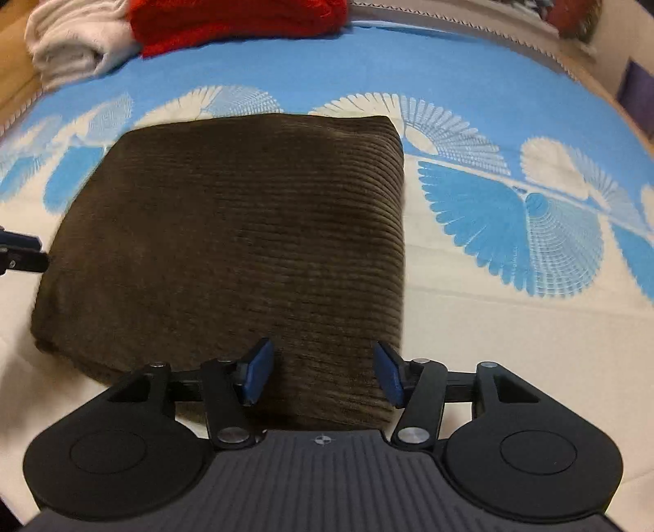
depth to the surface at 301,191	0.230m
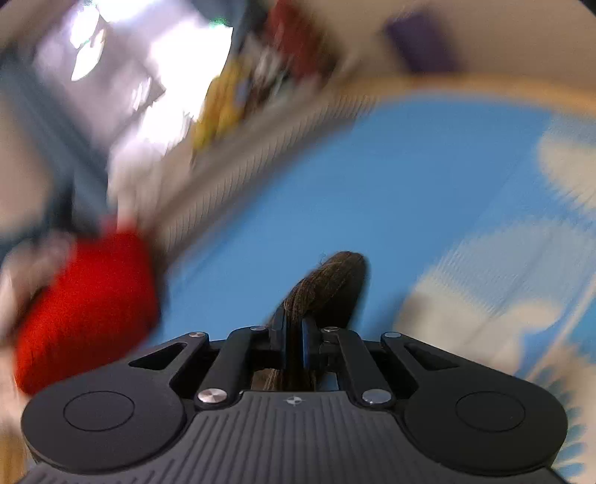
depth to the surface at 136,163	0.918m
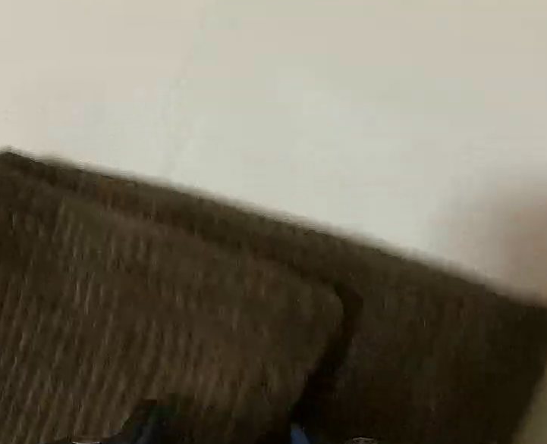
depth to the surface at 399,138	0.194m
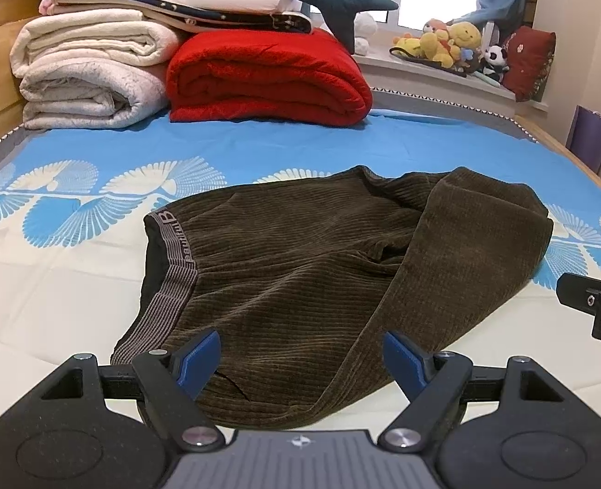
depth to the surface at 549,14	1.045m
